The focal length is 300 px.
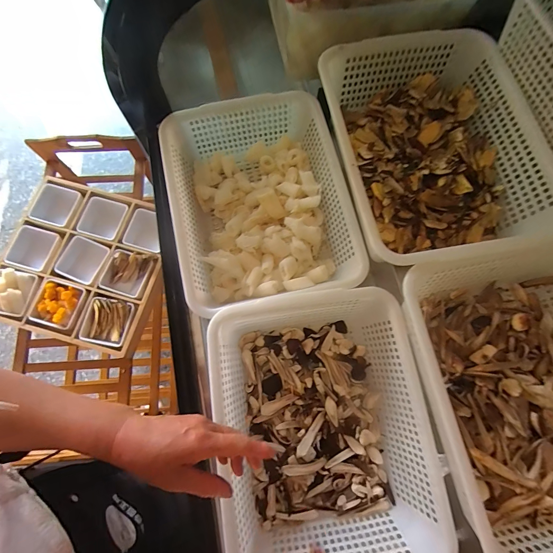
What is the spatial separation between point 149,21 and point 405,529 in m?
0.790

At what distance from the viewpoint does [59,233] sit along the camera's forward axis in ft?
2.187

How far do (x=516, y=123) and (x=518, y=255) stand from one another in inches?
8.59

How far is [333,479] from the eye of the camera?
0.508 m

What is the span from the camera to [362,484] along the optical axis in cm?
50.0

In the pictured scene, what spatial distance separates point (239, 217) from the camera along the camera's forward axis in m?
0.590

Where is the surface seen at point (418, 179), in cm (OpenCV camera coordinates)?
(22.9, -15.6, 48.8)

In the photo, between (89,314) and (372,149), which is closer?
(372,149)

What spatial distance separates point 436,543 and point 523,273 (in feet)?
1.327

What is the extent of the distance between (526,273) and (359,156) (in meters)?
0.319

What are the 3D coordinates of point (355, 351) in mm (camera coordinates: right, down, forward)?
(144, 136, 554)

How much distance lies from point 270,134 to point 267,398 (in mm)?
518

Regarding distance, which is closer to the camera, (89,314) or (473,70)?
(473,70)

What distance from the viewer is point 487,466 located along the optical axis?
1.313 feet

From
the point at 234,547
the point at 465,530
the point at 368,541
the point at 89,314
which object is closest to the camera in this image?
the point at 234,547

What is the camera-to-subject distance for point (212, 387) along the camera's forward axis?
448mm

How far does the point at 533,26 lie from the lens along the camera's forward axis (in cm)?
42.5

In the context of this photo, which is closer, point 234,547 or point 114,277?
point 234,547

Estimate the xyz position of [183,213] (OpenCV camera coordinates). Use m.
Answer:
(-0.163, -0.110, 0.532)

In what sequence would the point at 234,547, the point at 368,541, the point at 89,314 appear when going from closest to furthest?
the point at 234,547, the point at 368,541, the point at 89,314

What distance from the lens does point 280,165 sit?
0.620 meters

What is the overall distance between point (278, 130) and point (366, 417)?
570mm

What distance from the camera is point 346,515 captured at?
0.491m
